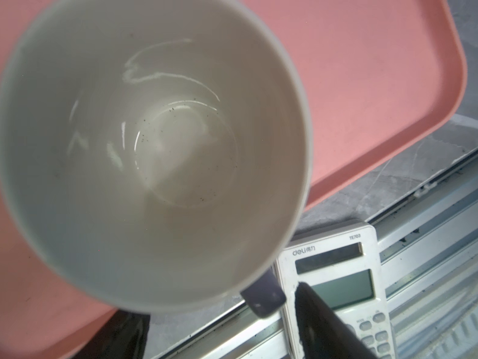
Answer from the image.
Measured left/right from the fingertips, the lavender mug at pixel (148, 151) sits 4.6 cm left.
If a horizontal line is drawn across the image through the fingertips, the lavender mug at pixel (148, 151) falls above it.
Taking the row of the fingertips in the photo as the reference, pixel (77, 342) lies below it.
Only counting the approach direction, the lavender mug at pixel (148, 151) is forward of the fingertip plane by 6.2 cm.
